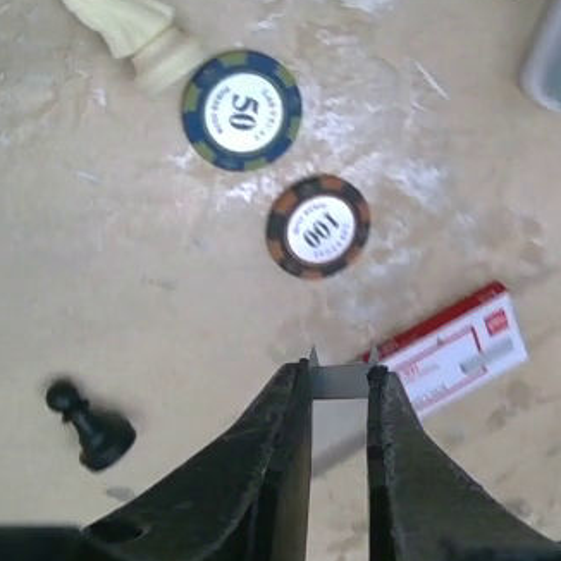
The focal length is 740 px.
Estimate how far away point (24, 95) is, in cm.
21.4
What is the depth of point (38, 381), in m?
0.251
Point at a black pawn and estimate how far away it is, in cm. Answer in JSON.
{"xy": [107, 432], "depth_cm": 25.5}
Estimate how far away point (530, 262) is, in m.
0.325
